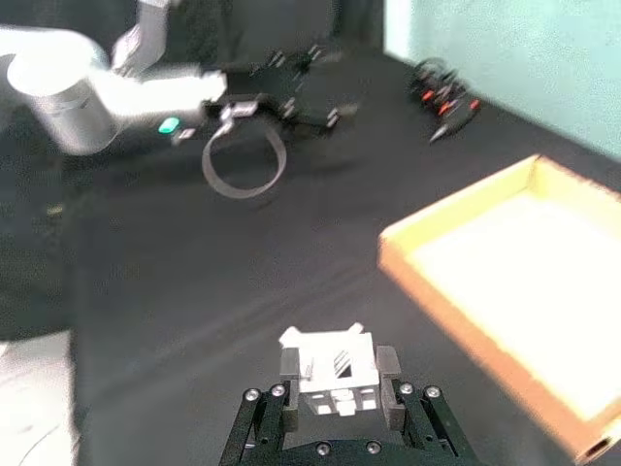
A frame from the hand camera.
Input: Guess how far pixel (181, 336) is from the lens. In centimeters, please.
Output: 31.2 cm
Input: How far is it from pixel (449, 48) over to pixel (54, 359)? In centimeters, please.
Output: 137.2 cm
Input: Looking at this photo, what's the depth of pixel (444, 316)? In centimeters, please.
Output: 29.4 cm
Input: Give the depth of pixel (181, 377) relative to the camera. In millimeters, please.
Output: 287 mm
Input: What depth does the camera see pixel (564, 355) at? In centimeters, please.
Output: 27.8 cm
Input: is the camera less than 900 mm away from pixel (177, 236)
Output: yes
